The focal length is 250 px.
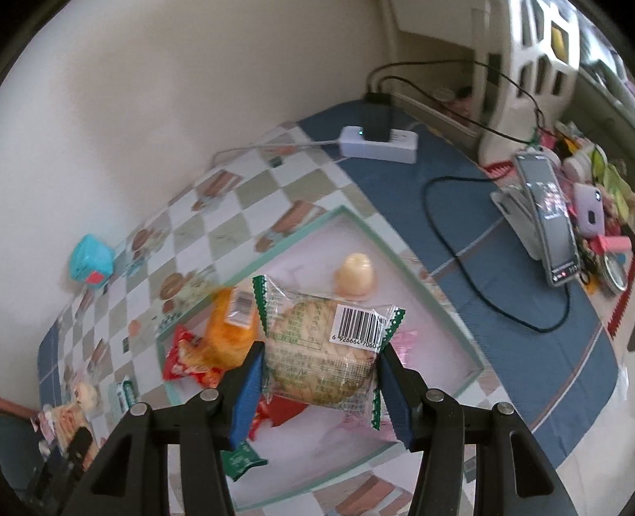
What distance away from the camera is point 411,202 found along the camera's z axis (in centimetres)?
30.4

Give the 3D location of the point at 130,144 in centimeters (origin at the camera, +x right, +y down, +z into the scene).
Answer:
(-32.9, -21.1, 32.0)

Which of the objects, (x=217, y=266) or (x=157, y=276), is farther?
(x=157, y=276)

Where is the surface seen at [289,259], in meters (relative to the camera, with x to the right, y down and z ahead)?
(-0.034, 0.002, 0.300)

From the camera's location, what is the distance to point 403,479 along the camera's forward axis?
0.515ft

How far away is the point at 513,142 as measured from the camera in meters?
0.29

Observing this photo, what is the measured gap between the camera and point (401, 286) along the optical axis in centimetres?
25.1

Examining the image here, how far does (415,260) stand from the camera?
10.39 inches

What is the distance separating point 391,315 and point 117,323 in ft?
1.50

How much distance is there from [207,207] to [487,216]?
426mm

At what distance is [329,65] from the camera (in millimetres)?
391

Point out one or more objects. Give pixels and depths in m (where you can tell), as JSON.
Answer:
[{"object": "white power strip", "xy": [379, 147], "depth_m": 0.336}, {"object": "tray", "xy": [420, 287], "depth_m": 0.228}, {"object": "stand", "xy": [522, 223], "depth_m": 0.247}, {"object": "green packet", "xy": [241, 458], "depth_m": 0.175}, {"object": "clear-wrapped round biscuit", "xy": [323, 348]}, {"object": "black cable", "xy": [466, 273]}]

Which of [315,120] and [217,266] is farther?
[315,120]

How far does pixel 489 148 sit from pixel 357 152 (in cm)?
20.8

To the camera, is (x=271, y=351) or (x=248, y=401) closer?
(x=248, y=401)

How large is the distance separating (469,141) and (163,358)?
0.58 m

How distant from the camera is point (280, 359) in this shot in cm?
10.2

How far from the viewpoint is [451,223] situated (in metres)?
0.28
